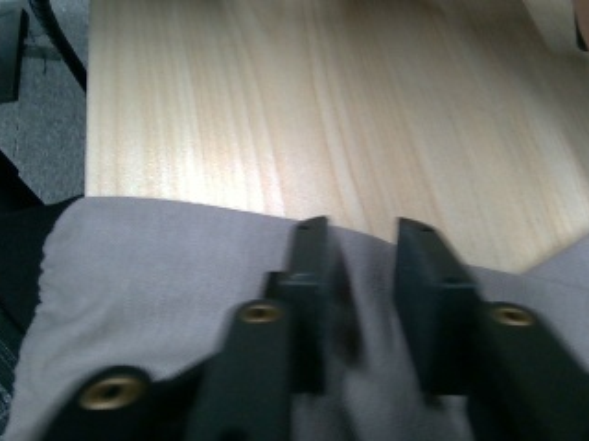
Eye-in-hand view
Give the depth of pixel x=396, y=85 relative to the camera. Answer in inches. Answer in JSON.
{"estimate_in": 5.5}
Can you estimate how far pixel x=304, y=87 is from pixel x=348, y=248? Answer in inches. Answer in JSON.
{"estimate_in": 2.4}
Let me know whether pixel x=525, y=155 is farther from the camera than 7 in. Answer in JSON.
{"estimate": false}
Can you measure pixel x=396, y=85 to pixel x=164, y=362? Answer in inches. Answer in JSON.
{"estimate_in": 4.5}
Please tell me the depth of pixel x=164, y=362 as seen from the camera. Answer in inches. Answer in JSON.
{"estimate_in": 3.6}
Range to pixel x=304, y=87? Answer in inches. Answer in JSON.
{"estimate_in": 5.6}
